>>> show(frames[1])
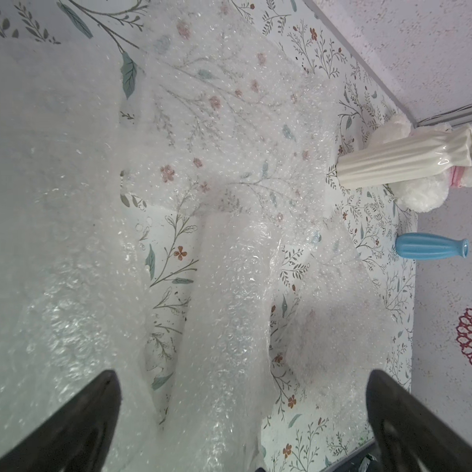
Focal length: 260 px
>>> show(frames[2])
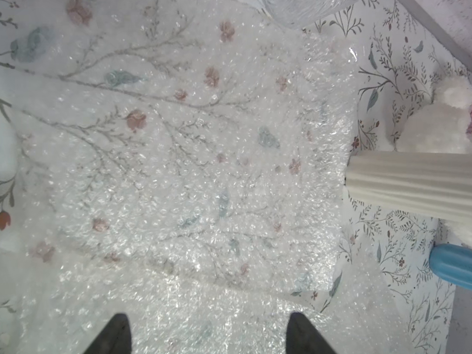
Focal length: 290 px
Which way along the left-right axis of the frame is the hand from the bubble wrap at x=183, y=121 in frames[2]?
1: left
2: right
2
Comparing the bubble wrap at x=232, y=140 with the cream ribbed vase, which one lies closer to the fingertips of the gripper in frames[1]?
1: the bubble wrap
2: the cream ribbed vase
1
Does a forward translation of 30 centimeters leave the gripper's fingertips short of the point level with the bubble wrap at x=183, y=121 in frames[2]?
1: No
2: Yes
1
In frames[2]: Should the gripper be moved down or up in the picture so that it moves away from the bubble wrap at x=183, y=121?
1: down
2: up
1
